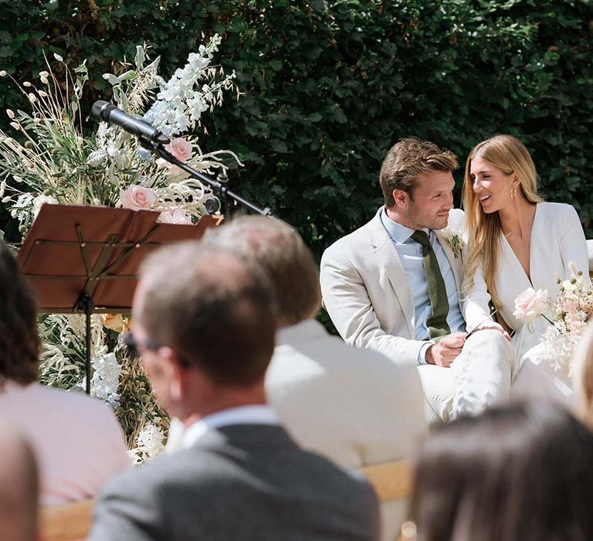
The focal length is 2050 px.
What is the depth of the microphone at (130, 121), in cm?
775.0
